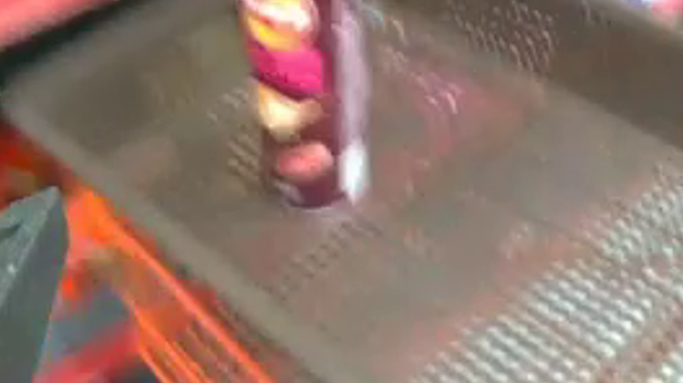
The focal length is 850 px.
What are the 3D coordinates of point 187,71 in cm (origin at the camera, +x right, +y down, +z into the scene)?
(-11.2, -8.6, 62.7)

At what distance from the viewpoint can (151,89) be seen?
2.005ft

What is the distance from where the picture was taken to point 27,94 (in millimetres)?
548

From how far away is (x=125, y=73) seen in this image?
59.6 cm

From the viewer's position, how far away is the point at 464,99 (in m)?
0.628

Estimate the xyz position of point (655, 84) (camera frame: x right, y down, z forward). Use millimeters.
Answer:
(214, -72, 582)

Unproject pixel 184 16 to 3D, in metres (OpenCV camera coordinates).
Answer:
(-0.112, -0.124, 0.619)

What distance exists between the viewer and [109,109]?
1.941 ft

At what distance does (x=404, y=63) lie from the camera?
2.132 ft

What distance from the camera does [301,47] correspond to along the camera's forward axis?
0.479 m

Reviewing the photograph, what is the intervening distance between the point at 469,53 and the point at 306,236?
20.0 cm

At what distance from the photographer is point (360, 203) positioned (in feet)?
1.905

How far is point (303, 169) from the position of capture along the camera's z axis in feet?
1.824

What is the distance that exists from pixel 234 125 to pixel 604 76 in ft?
0.867
